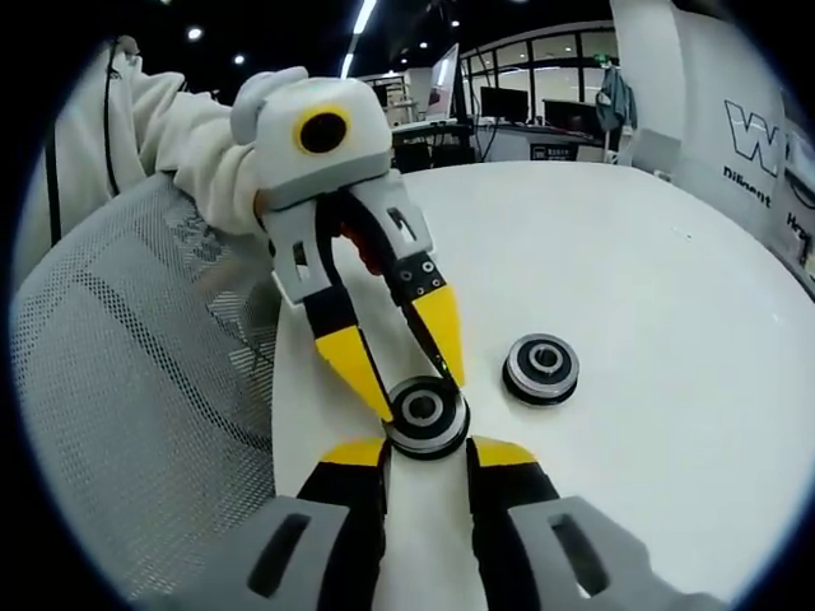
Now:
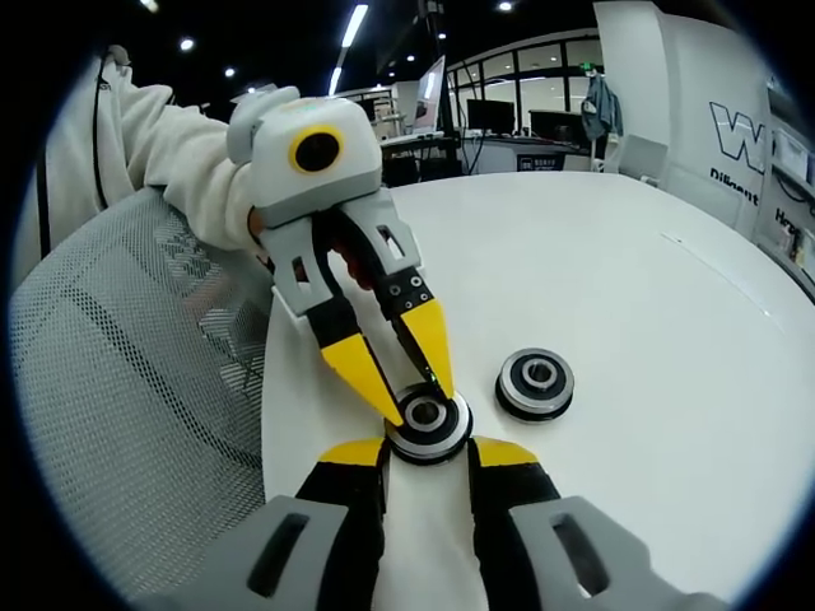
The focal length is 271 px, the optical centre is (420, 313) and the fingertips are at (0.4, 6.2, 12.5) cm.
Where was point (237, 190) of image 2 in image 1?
[245, 174]
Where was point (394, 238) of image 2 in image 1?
[405, 222]
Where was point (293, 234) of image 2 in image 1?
[296, 218]
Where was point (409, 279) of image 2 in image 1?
[420, 264]
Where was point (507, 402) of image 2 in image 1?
[513, 385]
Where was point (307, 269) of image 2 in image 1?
[307, 254]
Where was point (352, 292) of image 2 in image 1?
[358, 277]
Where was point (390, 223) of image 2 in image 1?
[401, 206]
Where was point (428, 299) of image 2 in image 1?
[440, 285]
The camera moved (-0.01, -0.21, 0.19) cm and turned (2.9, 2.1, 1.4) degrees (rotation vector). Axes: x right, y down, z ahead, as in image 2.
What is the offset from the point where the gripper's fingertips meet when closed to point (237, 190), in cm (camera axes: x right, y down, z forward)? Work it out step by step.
Same point in image 1: (245, 174)
Lens distortion: too large to triangulate
Estimated depth ≈ 16.3 cm
Right of the camera ≈ -14.7 cm
Down from the camera ≈ -9.9 cm
From the fingertips = (right, down, depth) − fingertips = (-14.7, -9.9, 16.3) − (0.4, 6.2, 12.5) = (-15.1, -16.1, 3.8) cm
Would the fingertips close on that exact spot? no
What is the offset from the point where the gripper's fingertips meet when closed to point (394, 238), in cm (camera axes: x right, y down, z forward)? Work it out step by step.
Same point in image 1: (405, 222)
Lens distortion: small
With the camera's turn undone = (405, 222) rotated by (-2.9, -2.1, -1.4) degrees = (393, 237)
Shift in x = 393 − 394 = -1 px, too small to triangulate
Estimated depth ≈ 14.9 cm
Right of the camera = (x − centre x) × depth ÷ focal length = (394 − 420) × 14.9 ÷ 271 = -1.4 cm
Down from the camera = (y − centre y) × depth ÷ focal length = (238 − 313) × 14.9 ÷ 271 = -4.1 cm
From the fingertips = (right, down, depth) − fingertips = (-1.4, -4.1, 14.9) − (0.4, 6.2, 12.5) = (-1.8, -10.3, 2.4) cm
Would the fingertips close on that exact spot? no
